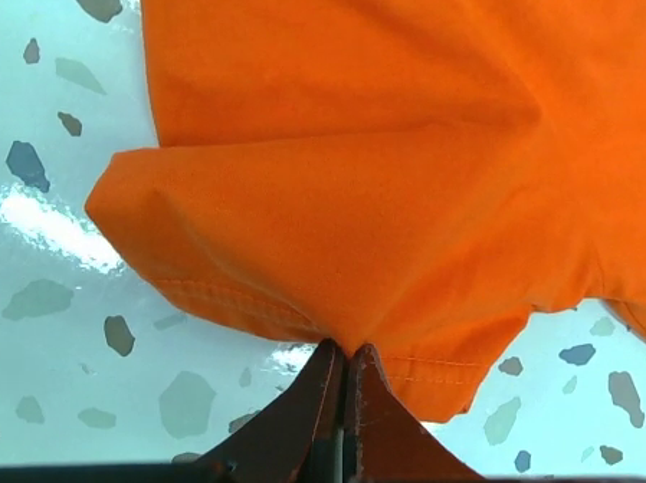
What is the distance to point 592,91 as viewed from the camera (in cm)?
19.3

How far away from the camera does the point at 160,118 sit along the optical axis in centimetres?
17.6

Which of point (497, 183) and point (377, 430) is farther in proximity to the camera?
point (497, 183)

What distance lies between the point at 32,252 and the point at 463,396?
151 mm

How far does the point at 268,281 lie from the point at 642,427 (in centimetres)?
18.1

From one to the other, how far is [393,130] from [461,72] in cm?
3.0

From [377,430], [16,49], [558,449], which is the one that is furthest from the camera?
[558,449]

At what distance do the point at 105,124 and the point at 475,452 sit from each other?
17.5cm

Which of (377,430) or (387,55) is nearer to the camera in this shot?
(377,430)

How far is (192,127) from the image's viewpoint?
177 millimetres

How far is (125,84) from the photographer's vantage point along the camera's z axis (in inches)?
6.87

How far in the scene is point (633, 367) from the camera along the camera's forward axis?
0.218m

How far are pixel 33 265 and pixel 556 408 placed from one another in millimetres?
195

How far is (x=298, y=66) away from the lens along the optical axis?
0.585ft

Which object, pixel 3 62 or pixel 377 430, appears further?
pixel 3 62

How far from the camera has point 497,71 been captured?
7.23 inches

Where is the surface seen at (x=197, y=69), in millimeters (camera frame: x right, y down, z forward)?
(-37, -51, 173)

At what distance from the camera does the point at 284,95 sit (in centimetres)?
17.9

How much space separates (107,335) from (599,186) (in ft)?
0.588

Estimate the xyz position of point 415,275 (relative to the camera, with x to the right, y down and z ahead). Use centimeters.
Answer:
(3.0, 1.1, 17.8)

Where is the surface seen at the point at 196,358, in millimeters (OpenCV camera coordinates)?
(-42, 39, 191)

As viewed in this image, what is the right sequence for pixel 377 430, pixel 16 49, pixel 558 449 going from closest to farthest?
pixel 377 430, pixel 16 49, pixel 558 449

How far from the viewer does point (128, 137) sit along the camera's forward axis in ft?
0.580
